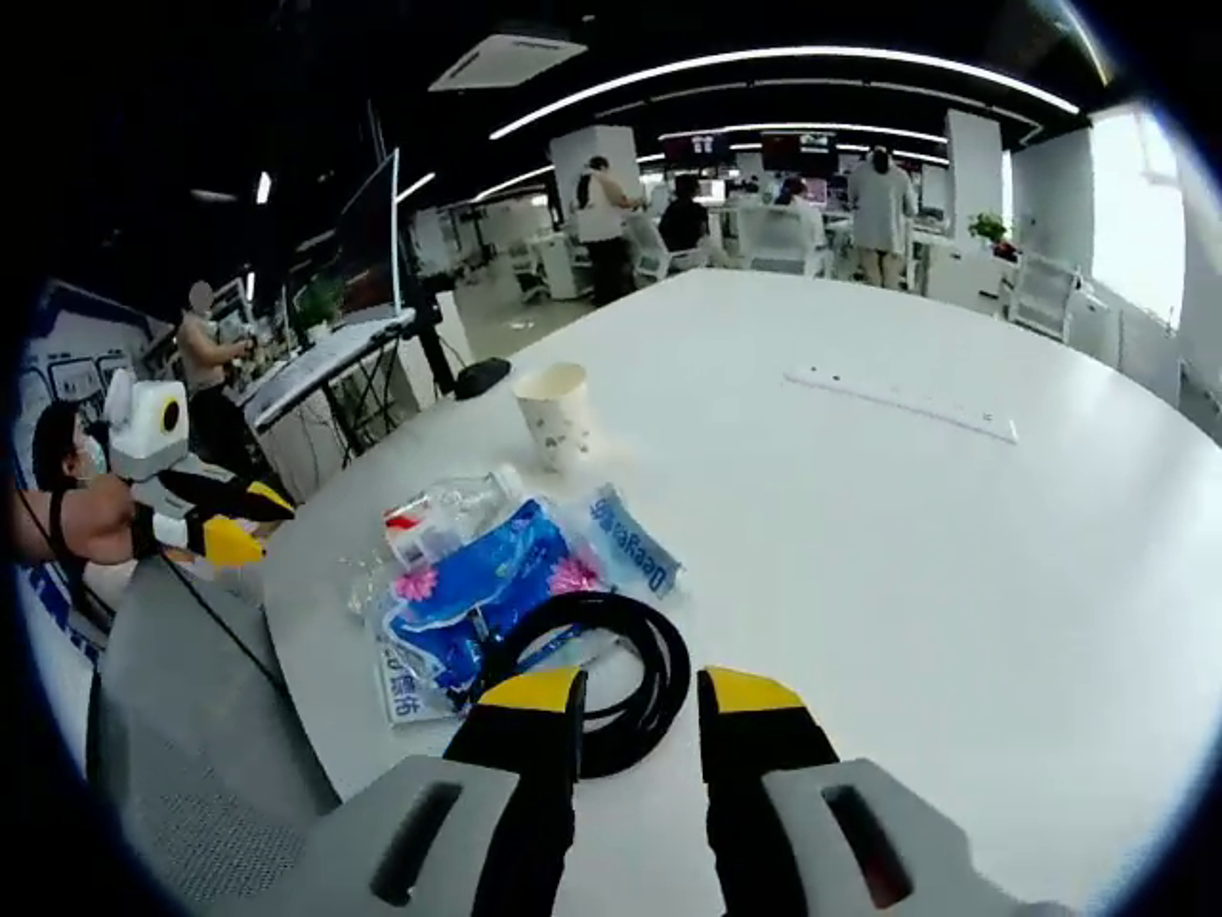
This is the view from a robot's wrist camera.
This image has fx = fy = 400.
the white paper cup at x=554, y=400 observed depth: 30.5 cm.
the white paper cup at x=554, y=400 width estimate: 5.5 cm.
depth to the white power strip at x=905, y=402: 37.1 cm.
